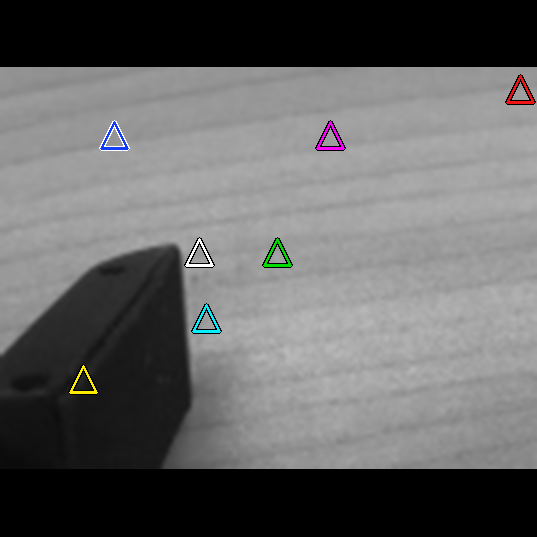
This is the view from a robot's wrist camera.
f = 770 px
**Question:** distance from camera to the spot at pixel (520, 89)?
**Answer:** 131 millimeters

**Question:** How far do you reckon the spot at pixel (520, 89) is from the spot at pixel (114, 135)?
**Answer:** 71 millimeters

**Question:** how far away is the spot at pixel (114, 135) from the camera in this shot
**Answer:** 135 millimeters

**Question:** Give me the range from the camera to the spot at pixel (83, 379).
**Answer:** 70 millimeters

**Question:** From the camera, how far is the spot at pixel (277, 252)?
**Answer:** 121 millimeters

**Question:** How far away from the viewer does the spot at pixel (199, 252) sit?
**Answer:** 123 millimeters

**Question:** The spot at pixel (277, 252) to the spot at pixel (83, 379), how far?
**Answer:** 56 millimeters

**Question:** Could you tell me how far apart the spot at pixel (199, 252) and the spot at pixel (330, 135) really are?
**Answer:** 30 millimeters

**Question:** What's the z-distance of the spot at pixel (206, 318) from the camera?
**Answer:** 118 millimeters

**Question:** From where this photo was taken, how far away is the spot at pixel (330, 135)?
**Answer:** 130 millimeters

